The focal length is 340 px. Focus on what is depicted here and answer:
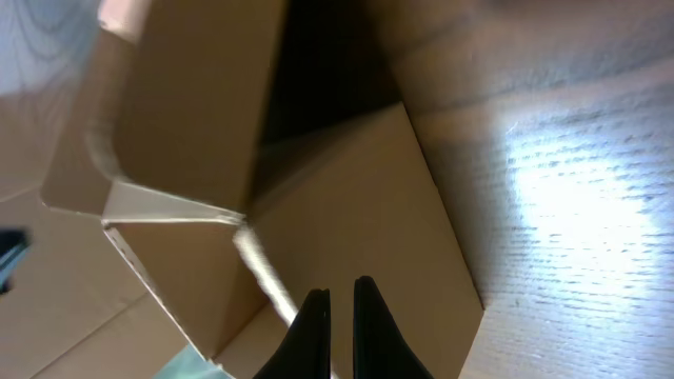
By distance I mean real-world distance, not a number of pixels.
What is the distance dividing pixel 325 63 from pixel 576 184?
0.12 m

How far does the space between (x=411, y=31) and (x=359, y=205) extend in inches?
2.94

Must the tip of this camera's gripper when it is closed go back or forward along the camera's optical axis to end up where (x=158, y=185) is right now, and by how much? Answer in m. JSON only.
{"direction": "back", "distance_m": 0.017}

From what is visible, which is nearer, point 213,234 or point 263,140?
point 263,140

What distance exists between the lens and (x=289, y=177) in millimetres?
115

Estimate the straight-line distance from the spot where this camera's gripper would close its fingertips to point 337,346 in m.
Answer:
0.03

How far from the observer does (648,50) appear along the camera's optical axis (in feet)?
0.33

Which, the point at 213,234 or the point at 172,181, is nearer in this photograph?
the point at 172,181

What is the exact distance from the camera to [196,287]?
264mm

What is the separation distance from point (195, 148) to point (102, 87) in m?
0.20

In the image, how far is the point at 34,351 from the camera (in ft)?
2.64

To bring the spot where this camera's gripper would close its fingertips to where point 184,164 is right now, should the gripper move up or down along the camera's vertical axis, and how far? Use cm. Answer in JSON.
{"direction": "up", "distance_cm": 4.0}

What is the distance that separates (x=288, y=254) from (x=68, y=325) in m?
1.04

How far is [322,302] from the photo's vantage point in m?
0.08

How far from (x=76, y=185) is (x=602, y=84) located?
11.07 inches

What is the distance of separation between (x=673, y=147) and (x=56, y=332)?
3.730 feet

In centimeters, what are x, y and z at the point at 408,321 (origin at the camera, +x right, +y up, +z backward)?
(3.2, -5.7, -14.5)

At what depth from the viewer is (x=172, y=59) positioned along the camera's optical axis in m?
0.08

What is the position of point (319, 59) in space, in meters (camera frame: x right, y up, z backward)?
(-0.007, 0.065, -0.174)

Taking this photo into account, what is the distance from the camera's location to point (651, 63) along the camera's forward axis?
0.10 meters

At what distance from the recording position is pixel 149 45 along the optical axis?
0.255 feet

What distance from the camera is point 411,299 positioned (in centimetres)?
14.9

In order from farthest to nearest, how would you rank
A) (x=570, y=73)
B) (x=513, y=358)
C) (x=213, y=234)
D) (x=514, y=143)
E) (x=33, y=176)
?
1. (x=33, y=176)
2. (x=213, y=234)
3. (x=513, y=358)
4. (x=514, y=143)
5. (x=570, y=73)

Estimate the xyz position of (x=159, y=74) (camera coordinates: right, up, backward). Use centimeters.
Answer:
(-4.1, 2.6, -7.9)

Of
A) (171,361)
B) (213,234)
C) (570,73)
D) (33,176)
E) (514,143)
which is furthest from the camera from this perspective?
(171,361)

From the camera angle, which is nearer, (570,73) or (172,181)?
(172,181)

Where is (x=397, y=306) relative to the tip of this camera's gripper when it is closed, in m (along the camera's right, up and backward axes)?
(0.027, -0.015, -0.047)
